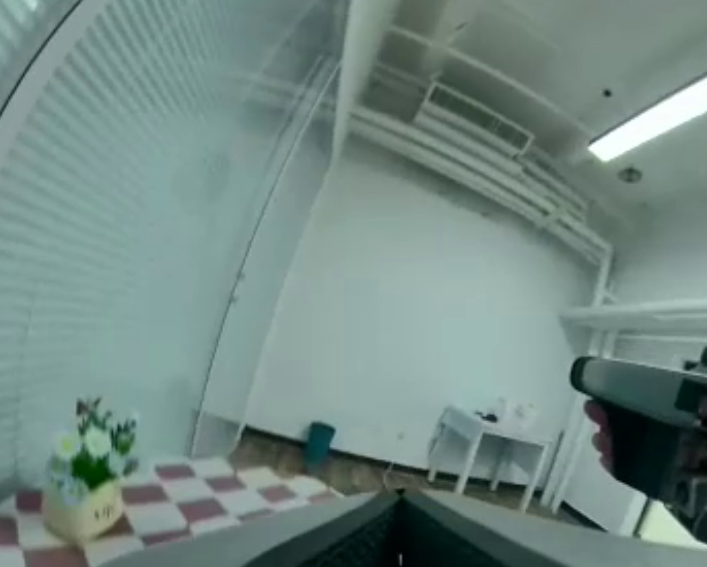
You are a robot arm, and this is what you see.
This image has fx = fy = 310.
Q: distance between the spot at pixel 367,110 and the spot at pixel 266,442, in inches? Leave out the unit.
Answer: 105.9
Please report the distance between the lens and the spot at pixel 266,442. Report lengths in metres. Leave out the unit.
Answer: 2.316
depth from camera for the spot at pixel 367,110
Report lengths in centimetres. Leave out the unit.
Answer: 224.2
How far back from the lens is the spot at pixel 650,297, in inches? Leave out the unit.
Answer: 81.3
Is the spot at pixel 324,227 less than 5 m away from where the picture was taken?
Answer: yes
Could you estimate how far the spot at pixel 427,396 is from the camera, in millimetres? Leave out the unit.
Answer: 2505
